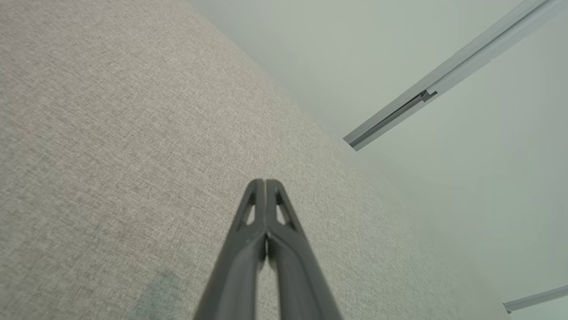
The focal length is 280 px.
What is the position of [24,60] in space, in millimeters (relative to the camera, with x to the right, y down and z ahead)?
(-153, -59, 154)

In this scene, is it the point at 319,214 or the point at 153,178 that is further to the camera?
the point at 319,214

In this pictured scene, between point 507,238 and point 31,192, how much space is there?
120.0cm

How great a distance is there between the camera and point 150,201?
158 millimetres

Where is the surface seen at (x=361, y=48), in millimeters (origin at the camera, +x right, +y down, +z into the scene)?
(176, -253, 652)

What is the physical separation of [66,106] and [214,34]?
0.794 feet

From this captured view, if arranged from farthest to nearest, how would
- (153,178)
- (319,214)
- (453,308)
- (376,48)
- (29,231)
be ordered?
(376,48)
(453,308)
(319,214)
(153,178)
(29,231)

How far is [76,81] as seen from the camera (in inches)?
6.67

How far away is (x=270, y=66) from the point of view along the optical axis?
689mm

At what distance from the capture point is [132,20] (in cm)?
24.7

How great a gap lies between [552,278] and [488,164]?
2.094 feet

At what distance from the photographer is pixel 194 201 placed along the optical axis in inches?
6.99

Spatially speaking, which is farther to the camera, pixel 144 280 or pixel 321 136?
pixel 321 136

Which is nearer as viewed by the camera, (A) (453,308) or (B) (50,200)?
(B) (50,200)

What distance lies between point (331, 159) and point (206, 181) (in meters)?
0.202

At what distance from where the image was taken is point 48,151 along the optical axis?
0.446 feet

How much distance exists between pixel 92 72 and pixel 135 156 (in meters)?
0.069

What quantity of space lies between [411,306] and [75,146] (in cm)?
32.2

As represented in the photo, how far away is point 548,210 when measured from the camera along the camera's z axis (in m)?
0.844

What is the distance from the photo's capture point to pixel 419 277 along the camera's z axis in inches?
13.23

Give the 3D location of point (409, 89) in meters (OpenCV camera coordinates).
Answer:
(0.305, -0.171, 0.697)

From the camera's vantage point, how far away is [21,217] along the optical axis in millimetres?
114

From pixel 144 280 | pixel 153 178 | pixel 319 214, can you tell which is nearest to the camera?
pixel 144 280
